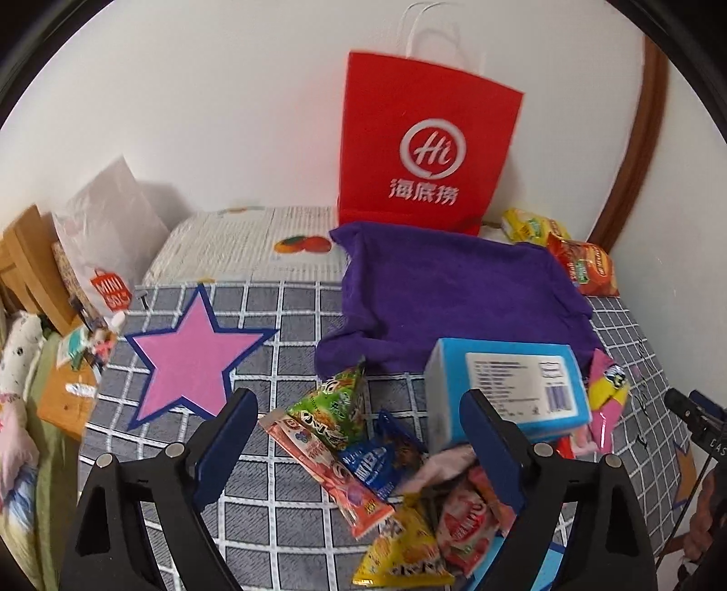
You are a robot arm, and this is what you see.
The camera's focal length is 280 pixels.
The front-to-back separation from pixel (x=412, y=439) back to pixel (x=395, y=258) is 6.2in.
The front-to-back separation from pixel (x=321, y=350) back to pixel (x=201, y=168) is 5.4in.
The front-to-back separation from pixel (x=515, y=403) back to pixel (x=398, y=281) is 6.3in.
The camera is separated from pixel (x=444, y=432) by 7.5in.
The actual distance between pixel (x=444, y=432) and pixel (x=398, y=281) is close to 8.1in.
